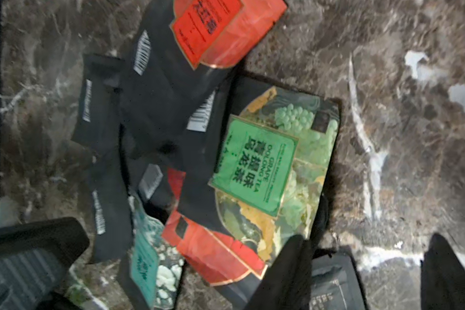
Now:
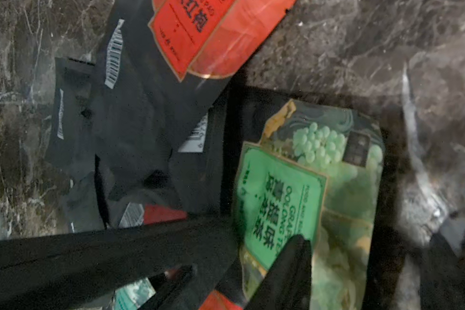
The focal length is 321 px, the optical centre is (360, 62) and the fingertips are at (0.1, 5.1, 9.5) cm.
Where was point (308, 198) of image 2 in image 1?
[284, 152]
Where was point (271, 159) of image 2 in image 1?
[254, 127]
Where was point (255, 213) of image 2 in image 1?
[233, 165]
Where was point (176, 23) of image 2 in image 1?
[192, 26]
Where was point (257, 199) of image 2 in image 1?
[234, 156]
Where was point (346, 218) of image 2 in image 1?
[310, 165]
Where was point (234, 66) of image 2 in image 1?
[234, 60]
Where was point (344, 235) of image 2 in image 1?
[307, 175]
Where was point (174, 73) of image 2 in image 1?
[189, 63]
